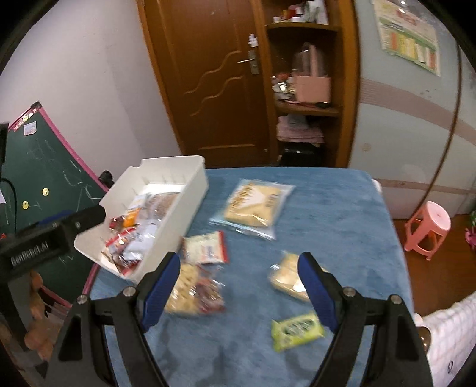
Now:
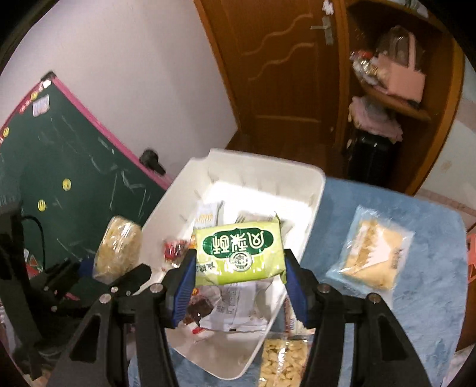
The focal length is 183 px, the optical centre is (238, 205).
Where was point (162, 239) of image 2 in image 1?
[110, 218]
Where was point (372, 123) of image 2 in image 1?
[293, 134]
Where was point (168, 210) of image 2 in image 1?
[114, 198]
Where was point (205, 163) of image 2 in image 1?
[139, 170]
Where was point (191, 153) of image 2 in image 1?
hidden
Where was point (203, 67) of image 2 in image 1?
[151, 107]
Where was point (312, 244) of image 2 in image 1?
[205, 207]
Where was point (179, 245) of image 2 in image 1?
[119, 218]
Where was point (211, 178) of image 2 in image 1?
[144, 180]
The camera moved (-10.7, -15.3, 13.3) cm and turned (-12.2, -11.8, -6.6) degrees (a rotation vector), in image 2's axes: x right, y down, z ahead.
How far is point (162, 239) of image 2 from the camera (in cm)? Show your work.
Same point in image 1: (110, 218)
Lens distortion: too large to triangulate
Depth by eye: about 31.8 cm
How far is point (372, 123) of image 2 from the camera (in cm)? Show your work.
Same point in image 1: (293, 134)
Lens distortion: too large to triangulate
Depth by eye: about 67.0 cm
